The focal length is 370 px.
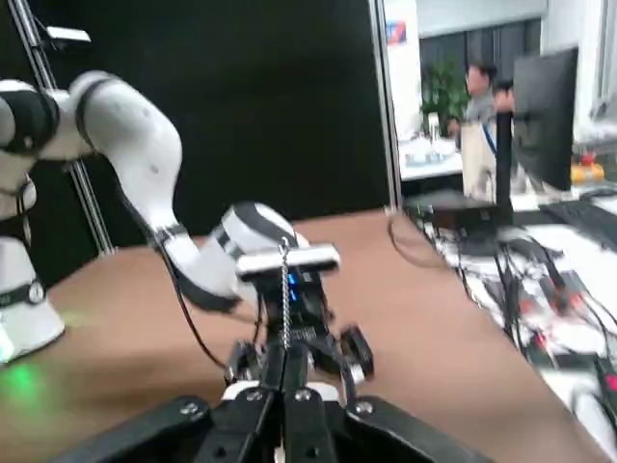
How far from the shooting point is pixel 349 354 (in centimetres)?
53.5

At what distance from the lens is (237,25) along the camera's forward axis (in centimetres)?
119.6

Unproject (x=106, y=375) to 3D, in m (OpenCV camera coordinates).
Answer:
(-0.376, 0.264, 0.686)

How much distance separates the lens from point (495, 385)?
52.3cm

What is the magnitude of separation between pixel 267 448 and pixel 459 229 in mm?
983

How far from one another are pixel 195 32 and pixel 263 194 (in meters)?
0.58

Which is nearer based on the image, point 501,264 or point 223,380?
point 223,380

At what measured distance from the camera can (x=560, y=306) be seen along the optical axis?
658mm

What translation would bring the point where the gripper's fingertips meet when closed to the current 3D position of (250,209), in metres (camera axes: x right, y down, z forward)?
(-0.072, -0.086, 0.351)

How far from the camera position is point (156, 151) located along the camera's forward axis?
0.52 metres

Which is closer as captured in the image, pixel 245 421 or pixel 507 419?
pixel 245 421

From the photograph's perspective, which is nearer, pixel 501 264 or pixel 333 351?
pixel 333 351

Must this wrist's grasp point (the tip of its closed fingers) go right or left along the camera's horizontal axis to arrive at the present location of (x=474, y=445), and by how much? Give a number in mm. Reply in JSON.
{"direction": "right", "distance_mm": 204}

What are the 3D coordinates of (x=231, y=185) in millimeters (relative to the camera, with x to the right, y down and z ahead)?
(-287, -174, 1375)

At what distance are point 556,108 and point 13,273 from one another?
49.54 inches

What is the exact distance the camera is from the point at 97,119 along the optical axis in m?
0.51

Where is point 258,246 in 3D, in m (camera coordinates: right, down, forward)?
(-0.066, 0.017, 0.487)

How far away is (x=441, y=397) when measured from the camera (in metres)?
0.52

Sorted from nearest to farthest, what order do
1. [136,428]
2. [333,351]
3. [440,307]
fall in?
[136,428] < [333,351] < [440,307]

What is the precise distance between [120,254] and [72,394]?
852mm

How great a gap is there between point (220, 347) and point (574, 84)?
0.94 m

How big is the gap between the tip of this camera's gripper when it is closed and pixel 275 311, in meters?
0.32

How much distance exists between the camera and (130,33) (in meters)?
1.21

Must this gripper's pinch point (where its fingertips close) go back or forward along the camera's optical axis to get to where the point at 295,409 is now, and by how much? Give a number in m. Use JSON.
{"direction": "back", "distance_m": 0.054}

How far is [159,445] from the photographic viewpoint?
9.0 centimetres

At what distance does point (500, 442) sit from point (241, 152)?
1.14 meters

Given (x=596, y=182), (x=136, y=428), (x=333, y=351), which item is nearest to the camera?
(x=136, y=428)
